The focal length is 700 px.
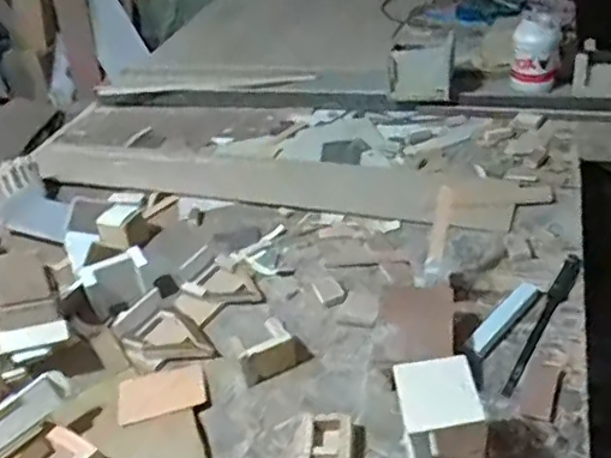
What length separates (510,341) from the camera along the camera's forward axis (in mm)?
968

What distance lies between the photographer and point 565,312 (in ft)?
3.300

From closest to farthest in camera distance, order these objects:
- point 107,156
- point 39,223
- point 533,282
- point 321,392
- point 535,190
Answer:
point 321,392 → point 533,282 → point 535,190 → point 39,223 → point 107,156

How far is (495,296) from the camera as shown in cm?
104.2

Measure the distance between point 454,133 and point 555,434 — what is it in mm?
814

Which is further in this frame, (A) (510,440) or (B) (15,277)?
(B) (15,277)

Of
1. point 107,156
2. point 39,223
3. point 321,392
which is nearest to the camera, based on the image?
point 321,392

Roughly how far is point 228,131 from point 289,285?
647 mm

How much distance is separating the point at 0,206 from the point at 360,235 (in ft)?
2.232

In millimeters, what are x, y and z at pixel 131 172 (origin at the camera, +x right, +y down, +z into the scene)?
(-374, -123, 1541)

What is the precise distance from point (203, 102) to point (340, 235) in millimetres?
708

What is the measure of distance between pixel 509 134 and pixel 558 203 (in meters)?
0.264

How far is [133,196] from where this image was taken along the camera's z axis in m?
1.454

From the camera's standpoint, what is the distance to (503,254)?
114.3cm

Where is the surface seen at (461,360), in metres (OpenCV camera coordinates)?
(0.174, 0.147, 0.764)

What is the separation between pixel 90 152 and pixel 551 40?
104.7cm

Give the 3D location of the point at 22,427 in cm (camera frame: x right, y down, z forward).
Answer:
(-35.2, 24.8, 89.5)

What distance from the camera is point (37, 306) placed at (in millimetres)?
978

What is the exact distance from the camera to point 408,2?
2268 millimetres

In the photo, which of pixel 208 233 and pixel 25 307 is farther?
pixel 208 233

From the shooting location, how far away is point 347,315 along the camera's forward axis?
1063 millimetres

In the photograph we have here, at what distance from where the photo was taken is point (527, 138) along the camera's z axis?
1.420 metres

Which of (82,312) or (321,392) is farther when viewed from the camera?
(82,312)
